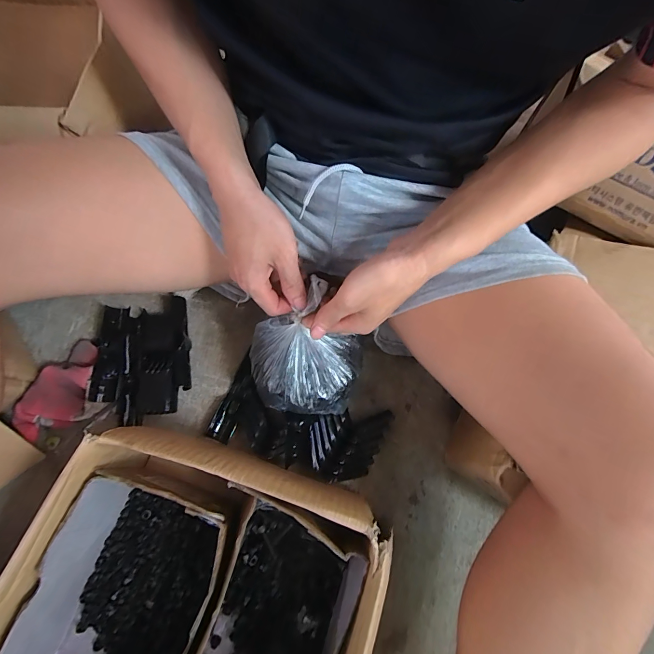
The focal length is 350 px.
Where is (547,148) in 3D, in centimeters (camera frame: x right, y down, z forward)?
(18.0, -14.5, 28.2)

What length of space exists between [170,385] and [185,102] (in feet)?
1.048

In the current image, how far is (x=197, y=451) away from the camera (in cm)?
32.8

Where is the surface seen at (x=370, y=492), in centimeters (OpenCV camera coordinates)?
(5.6, 21.1, 44.3)

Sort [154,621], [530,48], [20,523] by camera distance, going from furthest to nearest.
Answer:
[20,523] → [154,621] → [530,48]

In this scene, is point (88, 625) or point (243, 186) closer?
point (243, 186)

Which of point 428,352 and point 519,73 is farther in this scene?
point 428,352

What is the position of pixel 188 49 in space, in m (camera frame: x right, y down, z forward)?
(-0.117, -0.235, 0.293)

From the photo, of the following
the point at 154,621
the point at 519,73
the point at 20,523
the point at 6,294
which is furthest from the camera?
the point at 20,523

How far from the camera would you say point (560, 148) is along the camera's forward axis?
0.278 metres

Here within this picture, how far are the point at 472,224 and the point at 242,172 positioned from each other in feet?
0.663

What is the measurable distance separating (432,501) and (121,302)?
50.4 cm

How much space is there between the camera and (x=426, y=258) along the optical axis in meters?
0.293

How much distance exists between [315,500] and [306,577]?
0.123m

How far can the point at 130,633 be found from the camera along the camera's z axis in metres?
0.365

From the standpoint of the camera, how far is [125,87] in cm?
38.4

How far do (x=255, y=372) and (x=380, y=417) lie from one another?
16.9 centimetres

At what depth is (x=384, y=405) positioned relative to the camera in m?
0.469

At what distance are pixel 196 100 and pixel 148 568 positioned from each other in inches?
18.98

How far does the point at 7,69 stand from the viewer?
0.434 meters

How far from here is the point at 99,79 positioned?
14.29 inches

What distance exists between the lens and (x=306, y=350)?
38.3 centimetres

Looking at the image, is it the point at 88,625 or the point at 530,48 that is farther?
the point at 88,625
